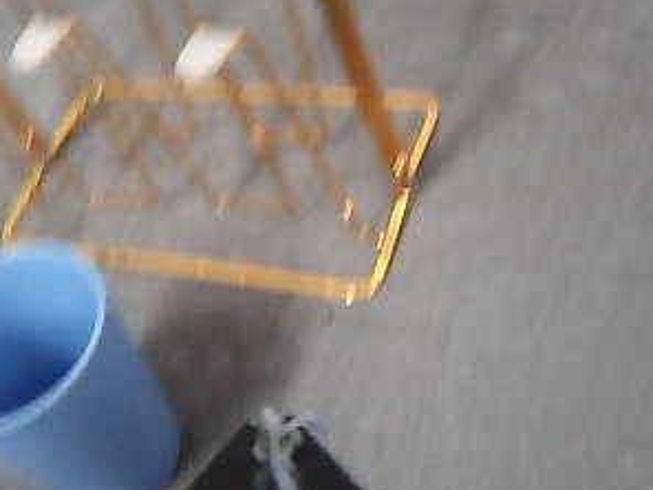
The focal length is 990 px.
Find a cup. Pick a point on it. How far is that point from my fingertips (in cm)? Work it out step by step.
Where the fingertips would meet: pixel (281, 444), depth ≈ 13.4 cm
Cup: pixel (27, 376), depth ≈ 43.0 cm
Ahead = object depth - fingertip depth = 43.0 - 13.4 = 29.6 cm
Right of the fingertips ≈ -11.0 cm
Down from the fingertips ≈ 2.8 cm
Total distance = sqrt(ahead^2 + right^2 + down^2) = sqrt(29.6^2 + (-11.0)^2 + 2.8^2) = 31.7 cm
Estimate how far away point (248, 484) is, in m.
0.108
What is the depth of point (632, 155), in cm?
45.6
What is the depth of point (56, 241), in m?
0.538
